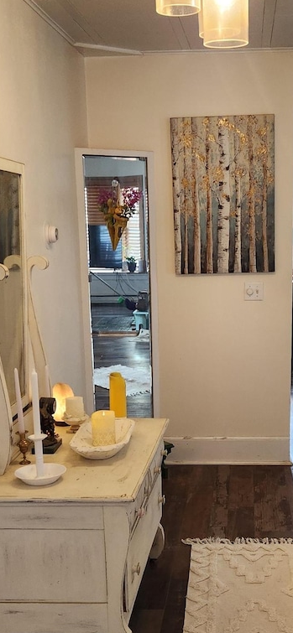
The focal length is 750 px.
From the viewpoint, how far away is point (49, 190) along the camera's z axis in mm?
3479

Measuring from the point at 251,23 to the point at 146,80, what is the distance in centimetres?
89

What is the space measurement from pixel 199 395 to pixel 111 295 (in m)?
0.86

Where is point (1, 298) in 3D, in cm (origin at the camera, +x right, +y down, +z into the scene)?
(-49, -6, 254)

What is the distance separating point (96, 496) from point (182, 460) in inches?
93.8

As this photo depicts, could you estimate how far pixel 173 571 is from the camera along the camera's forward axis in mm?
3131

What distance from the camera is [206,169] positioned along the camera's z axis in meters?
4.31

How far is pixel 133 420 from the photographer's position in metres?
2.95

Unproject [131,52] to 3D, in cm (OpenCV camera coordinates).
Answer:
(-8, -144, 419)

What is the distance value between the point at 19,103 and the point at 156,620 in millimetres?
2056

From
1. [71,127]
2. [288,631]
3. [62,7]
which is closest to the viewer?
[288,631]

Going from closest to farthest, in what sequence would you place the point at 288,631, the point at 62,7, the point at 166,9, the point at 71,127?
1. the point at 166,9
2. the point at 288,631
3. the point at 62,7
4. the point at 71,127

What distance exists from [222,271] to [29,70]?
1.70 meters

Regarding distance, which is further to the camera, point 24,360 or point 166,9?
point 24,360

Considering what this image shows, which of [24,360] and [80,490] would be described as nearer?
[80,490]

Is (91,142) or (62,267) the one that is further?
(91,142)

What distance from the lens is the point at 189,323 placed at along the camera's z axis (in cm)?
447

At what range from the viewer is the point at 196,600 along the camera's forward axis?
286 centimetres

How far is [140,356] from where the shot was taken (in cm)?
437

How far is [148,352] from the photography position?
4.41 metres

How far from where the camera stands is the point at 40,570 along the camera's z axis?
2308mm

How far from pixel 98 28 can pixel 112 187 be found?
0.84 metres

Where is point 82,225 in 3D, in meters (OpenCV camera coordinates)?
(-0.34, -0.49, 4.08)
